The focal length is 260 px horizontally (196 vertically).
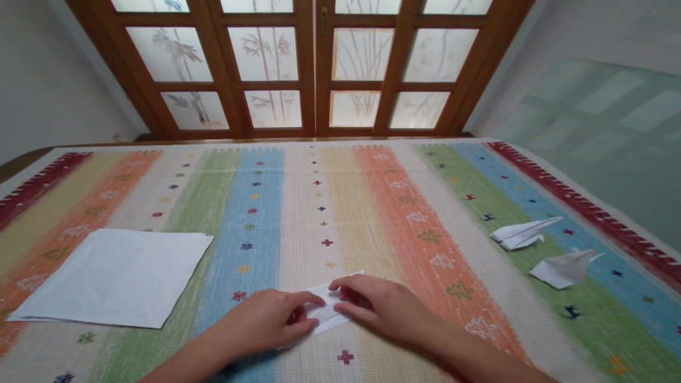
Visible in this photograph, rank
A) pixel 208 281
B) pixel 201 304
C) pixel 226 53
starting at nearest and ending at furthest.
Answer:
pixel 201 304
pixel 208 281
pixel 226 53

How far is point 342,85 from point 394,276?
2.058 meters

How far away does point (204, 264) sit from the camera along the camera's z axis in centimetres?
39.8

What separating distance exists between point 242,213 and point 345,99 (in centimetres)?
196.4

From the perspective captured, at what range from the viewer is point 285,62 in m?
1.936

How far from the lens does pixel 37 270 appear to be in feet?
1.218

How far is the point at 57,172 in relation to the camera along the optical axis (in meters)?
0.644

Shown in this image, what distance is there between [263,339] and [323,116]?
2313 millimetres

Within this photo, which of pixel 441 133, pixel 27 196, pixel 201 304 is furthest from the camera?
pixel 441 133

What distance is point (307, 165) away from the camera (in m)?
0.712

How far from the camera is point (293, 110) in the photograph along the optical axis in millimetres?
2200

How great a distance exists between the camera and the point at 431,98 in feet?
7.308

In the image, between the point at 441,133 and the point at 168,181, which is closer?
the point at 168,181

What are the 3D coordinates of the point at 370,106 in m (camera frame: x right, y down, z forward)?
(0.223, -0.867, 2.263)

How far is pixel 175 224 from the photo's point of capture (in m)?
0.485

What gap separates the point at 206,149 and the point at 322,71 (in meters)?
1.550

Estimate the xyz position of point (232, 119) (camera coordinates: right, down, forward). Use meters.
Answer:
(-0.875, -0.749, 2.174)

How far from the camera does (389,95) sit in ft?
7.055

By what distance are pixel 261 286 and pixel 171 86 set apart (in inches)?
88.29

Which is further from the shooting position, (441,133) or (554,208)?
(441,133)

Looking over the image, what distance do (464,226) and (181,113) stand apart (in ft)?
7.862

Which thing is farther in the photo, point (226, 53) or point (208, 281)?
point (226, 53)

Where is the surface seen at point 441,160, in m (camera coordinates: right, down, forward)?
(0.281, -0.110, 0.786)
